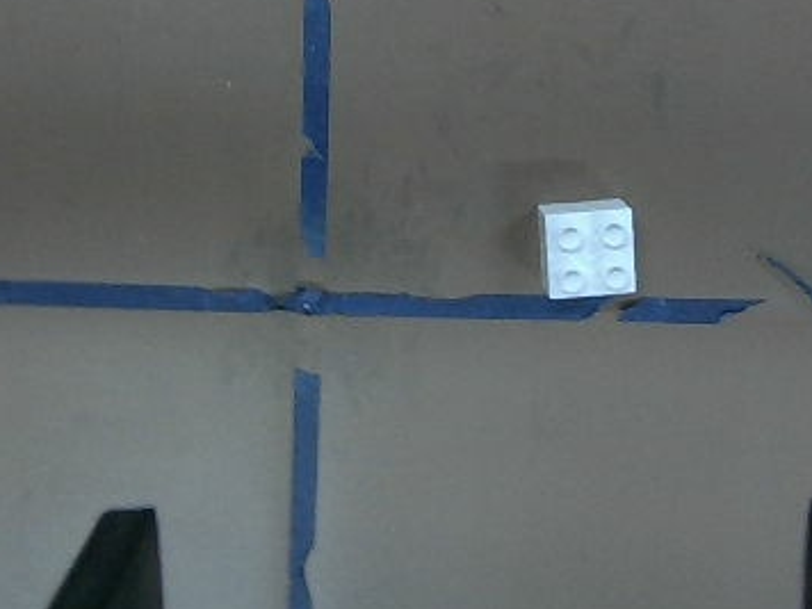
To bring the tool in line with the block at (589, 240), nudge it right.
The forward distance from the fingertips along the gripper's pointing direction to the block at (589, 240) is 22.5cm.
